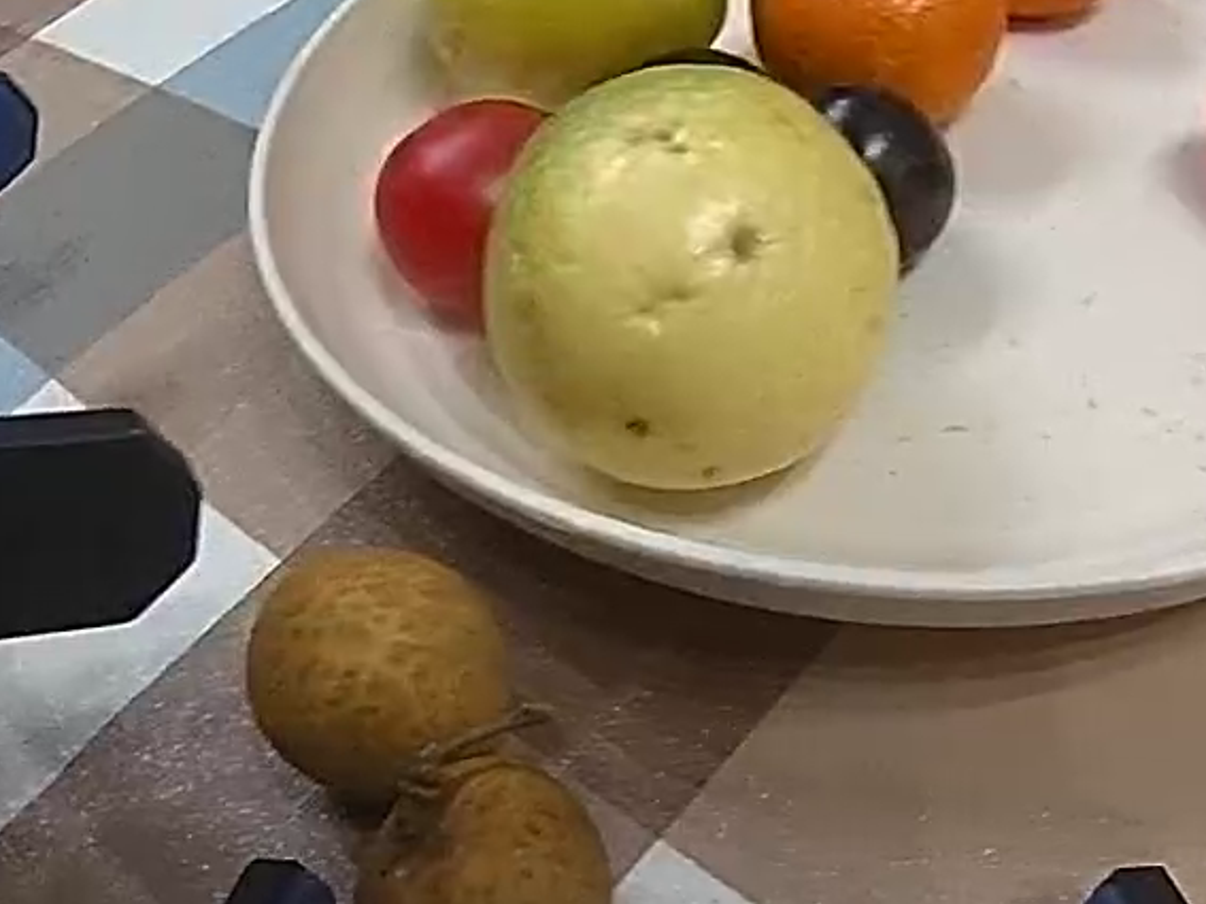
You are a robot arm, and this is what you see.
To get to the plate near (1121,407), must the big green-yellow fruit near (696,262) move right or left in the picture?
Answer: right
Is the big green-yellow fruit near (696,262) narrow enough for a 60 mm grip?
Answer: Yes
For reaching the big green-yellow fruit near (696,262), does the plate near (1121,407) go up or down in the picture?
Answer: up
